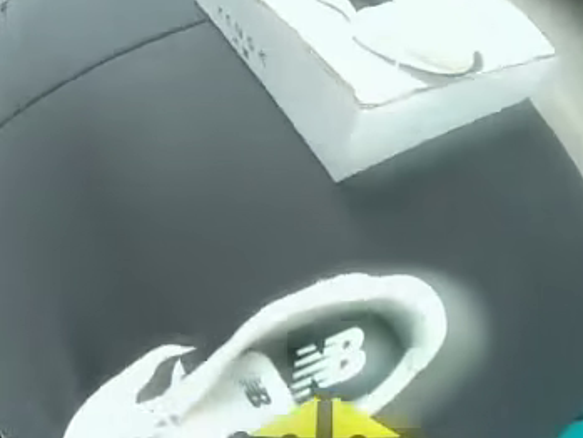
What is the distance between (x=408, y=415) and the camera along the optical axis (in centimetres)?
23.2

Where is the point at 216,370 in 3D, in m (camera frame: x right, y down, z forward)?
(-0.040, 0.076, 0.167)

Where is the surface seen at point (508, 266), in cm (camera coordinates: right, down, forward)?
(20.0, 3.9, 28.0)

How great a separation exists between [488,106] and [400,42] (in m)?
0.116

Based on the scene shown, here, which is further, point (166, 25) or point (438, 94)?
point (166, 25)

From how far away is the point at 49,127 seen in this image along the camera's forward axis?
1.105 feet

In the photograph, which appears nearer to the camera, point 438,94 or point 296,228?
point 438,94

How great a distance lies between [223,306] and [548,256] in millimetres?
313

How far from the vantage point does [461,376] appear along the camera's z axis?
0.243 metres

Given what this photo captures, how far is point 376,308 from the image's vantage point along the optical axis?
190 millimetres

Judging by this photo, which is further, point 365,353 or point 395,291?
point 365,353

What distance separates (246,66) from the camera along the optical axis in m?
0.362

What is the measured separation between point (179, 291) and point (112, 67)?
0.976 ft

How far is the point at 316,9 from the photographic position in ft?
1.326

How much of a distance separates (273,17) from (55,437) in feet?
1.316

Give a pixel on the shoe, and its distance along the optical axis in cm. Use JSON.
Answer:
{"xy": [259, 387], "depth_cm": 17.0}

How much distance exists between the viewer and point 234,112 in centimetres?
33.5

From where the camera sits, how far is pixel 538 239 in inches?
11.49

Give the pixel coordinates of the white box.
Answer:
(358, 86)
